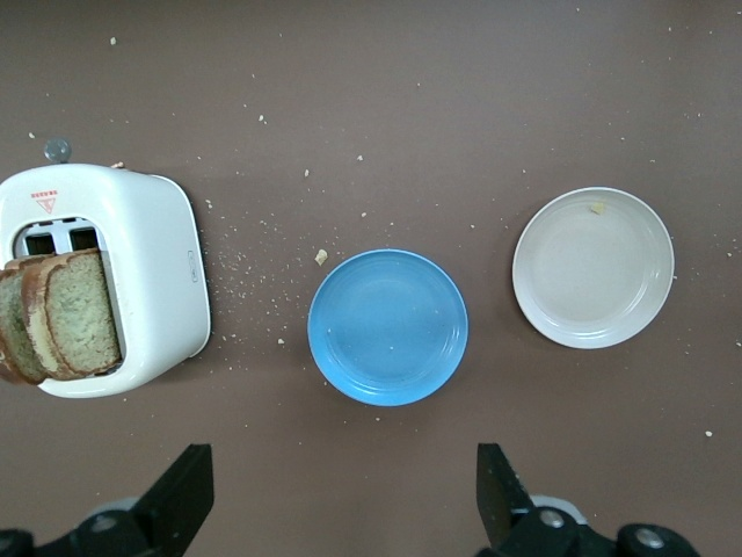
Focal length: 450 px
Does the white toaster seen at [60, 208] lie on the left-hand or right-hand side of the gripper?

left

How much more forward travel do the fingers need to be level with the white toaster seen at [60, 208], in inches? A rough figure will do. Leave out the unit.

10

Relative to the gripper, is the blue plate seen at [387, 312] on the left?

nope

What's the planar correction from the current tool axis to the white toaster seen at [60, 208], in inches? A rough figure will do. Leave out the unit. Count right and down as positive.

[-11, -4]

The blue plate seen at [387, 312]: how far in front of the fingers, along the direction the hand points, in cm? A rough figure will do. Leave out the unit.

41

